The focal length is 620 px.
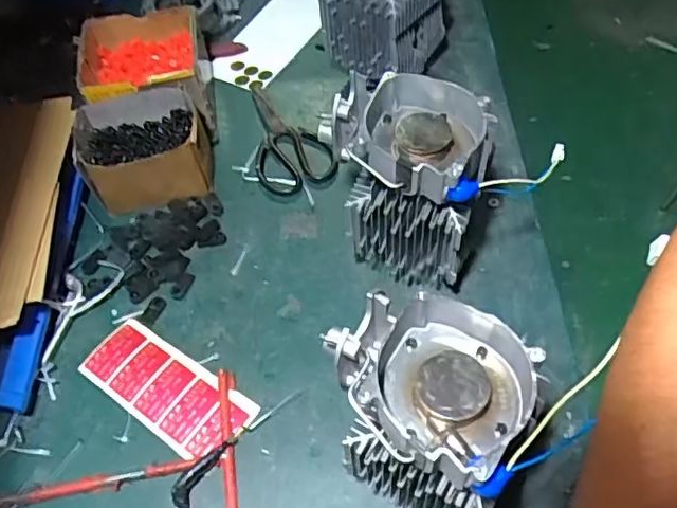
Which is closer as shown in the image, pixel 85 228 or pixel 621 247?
pixel 85 228

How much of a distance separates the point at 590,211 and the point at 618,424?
1375 mm

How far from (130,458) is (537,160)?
1.500 m

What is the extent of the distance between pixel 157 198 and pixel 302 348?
0.269 meters

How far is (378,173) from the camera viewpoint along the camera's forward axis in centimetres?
55.3

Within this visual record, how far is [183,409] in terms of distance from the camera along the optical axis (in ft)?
2.090

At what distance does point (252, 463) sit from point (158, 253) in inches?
11.02

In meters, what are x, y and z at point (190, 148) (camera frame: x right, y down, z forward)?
(-0.169, -0.120, 0.715)

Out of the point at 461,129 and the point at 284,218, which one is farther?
the point at 284,218

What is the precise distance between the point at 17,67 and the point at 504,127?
0.723m

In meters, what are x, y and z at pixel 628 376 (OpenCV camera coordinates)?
(0.152, 0.064, 0.321)

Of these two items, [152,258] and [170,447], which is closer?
[170,447]

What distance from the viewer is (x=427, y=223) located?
58.1 centimetres

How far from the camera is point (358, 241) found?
0.656 m

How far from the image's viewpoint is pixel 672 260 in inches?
12.15

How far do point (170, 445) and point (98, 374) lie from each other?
116 mm

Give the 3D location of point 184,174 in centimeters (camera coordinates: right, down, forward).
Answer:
(-18.4, -9.5, 74.5)

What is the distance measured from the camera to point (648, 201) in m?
1.592

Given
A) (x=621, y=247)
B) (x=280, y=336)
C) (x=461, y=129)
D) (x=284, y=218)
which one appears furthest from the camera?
(x=621, y=247)

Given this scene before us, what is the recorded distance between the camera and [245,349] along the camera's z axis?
2.204 ft

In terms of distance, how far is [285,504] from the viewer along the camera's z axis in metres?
0.579

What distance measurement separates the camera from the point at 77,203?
0.747m

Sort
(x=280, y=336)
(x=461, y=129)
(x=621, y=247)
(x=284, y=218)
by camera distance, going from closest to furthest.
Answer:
(x=461, y=129) → (x=280, y=336) → (x=284, y=218) → (x=621, y=247)
